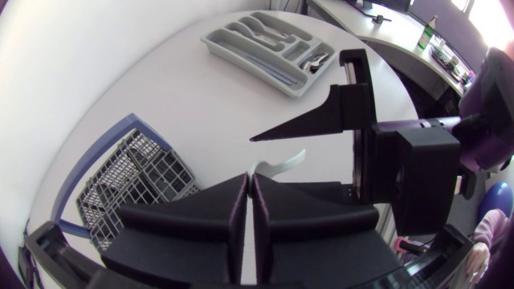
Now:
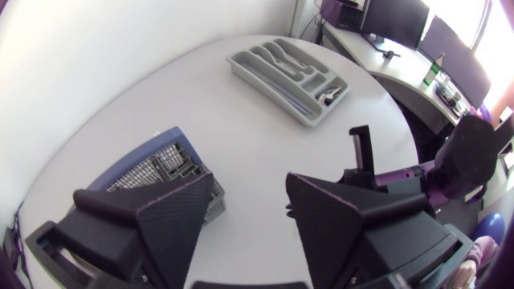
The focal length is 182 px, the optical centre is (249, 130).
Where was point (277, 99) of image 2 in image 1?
[257, 73]
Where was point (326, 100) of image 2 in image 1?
[311, 68]
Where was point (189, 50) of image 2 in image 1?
[166, 38]
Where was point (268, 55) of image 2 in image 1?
[246, 30]
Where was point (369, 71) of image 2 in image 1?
[359, 36]
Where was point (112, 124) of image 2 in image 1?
[96, 124]
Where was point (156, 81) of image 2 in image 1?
[135, 74]
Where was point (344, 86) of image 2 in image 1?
[330, 52]
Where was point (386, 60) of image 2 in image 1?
[376, 25]
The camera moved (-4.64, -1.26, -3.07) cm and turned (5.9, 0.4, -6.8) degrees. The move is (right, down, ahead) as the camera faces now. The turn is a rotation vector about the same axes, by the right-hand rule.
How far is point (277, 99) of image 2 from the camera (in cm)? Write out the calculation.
Match in image 1: (257, 73)
Lens distortion: small
With the camera's turn undone = (257, 73) rotated by (-5.9, -0.4, 6.8) degrees = (261, 94)
Disparity in x = 261 − 277 = -16 px
Pixels from centre = 261 − 249 = 12 px
Depth = (focal length × move right − pixels from centre × move ahead) / disparity = (182 × (-4.64) − 12 × (-3.07)) / (-16) = (-844.48 − (-36.84)) / (-16) = -807.64 / (-16) = 50.5 cm
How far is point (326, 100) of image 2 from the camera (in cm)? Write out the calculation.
Match in image 1: (311, 68)
Lens distortion: too large to triangulate
Estimated depth ≈ 52.5 cm
